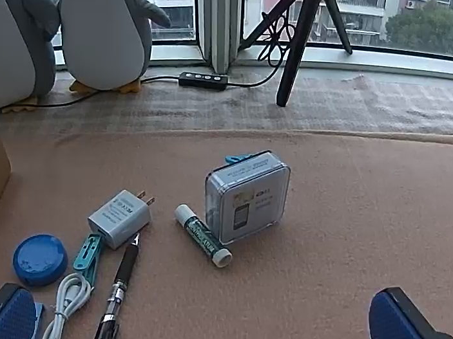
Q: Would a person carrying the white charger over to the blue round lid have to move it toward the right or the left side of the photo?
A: left
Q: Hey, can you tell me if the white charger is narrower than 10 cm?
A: yes
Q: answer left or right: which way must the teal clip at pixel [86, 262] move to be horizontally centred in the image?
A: right
